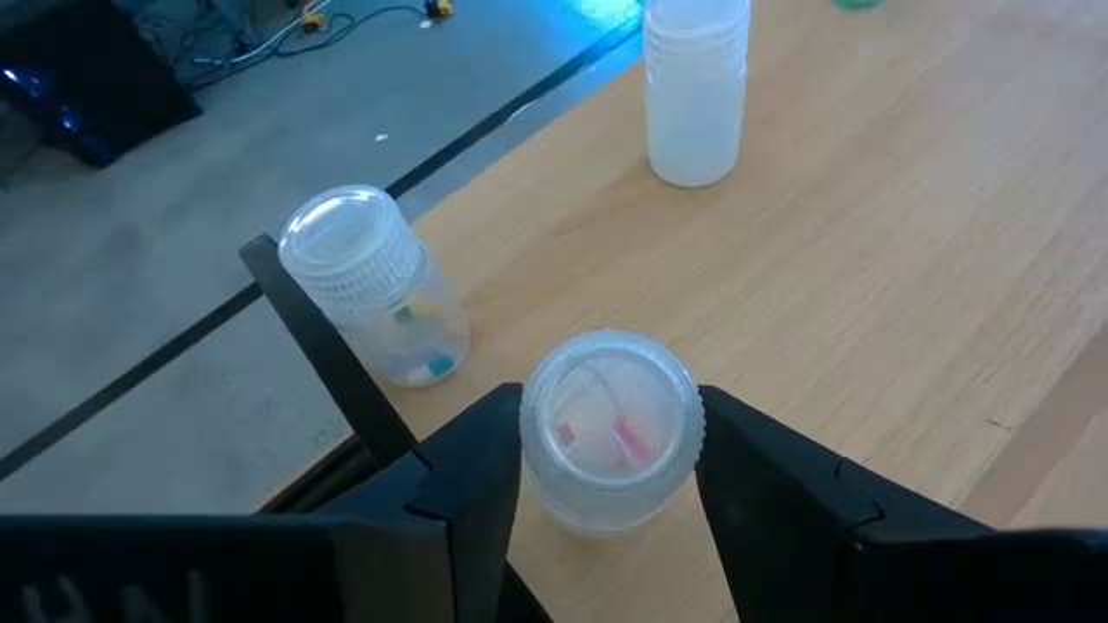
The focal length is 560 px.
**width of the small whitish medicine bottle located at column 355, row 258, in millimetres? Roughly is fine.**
32 mm

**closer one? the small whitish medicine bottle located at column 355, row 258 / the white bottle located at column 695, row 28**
the small whitish medicine bottle

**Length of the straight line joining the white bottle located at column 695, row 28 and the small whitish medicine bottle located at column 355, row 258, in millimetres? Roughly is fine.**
117 mm

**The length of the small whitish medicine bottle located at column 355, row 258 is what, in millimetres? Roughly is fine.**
66 mm

